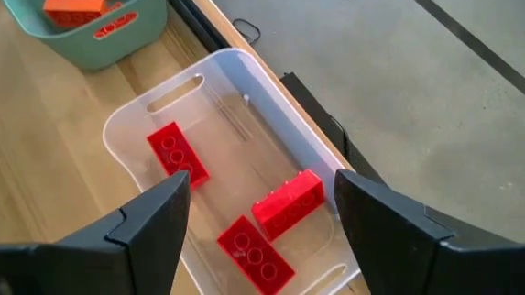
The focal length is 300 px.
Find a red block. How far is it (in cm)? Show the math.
Location: (245, 245)
Edges: (241, 270), (269, 244)
Size in pixels = sqrt((269 - 241)^2 + (270 - 244)^2) = 38 px
Actual size ≈ 3.1 cm
Distance from the camera = focal length * actual size / size in pixels = 300 * 3.1 / 38 = 24.5 cm
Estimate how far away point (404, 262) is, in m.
0.07
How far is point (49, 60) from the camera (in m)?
0.34
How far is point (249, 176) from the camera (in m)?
0.29
